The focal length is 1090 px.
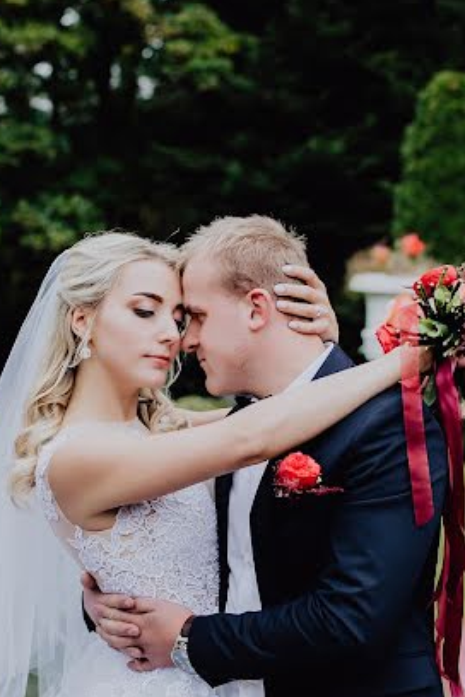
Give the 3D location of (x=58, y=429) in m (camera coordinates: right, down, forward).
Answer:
(-0.41, 0.19, 2.59)

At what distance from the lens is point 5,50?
14.4 metres

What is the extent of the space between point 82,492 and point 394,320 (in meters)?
0.76

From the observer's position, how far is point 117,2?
14.7 metres

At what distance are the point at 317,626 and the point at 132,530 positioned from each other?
0.64 metres

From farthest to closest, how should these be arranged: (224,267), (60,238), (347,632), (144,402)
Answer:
(60,238) → (144,402) → (224,267) → (347,632)

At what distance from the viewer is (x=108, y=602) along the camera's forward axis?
2.41 metres

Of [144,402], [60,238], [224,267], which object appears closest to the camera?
[224,267]

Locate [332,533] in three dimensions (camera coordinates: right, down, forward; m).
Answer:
(0.19, 0.35, 2.05)

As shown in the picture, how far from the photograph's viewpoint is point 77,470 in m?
2.33

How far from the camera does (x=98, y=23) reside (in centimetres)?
1526

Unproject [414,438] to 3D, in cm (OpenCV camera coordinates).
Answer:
(34, 17, 205)

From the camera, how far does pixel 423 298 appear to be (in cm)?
214

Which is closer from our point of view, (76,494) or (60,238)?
(76,494)

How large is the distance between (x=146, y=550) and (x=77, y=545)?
0.15 m

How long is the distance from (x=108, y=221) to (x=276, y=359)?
46.5 ft

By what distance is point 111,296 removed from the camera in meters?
2.59

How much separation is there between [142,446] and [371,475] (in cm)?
49

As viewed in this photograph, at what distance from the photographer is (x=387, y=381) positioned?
6.94 feet

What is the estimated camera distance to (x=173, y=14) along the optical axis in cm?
1489

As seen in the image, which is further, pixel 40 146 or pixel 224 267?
pixel 40 146

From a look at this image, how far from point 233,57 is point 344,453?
14.5 m

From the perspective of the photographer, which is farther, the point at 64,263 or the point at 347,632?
the point at 64,263
